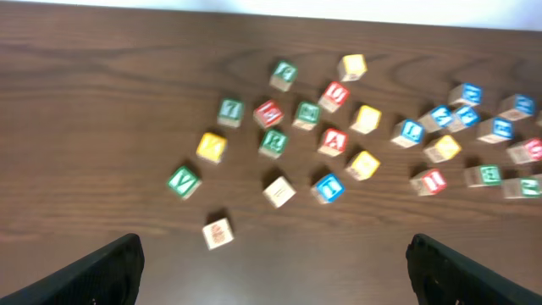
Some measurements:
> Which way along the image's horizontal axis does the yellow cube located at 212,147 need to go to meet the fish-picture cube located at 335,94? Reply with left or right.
right
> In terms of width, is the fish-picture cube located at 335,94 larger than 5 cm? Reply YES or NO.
NO
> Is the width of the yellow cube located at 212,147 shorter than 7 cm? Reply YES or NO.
YES
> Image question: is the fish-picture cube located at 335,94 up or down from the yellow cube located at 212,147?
up
